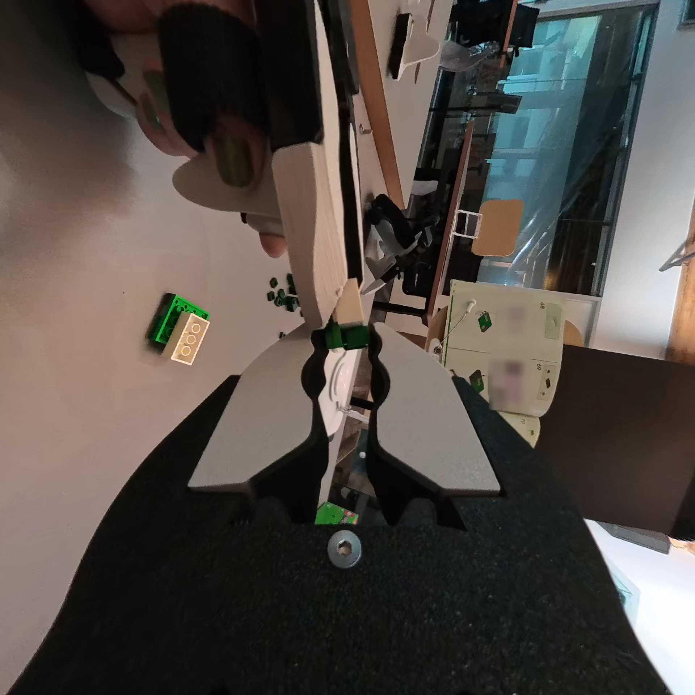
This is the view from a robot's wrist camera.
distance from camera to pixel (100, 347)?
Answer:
It's about 15.8 cm away.
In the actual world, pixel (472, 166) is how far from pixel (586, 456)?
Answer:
I'd say 473.9 cm.
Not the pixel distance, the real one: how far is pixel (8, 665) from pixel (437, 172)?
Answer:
Around 259.0 cm, point to point.
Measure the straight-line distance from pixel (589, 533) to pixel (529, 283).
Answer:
It comes to 437.4 cm.
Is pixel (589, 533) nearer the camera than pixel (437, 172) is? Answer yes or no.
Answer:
yes
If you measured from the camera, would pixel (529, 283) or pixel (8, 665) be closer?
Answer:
Pixel (8, 665) sits closer.
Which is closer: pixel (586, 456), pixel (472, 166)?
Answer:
Pixel (586, 456), I think.
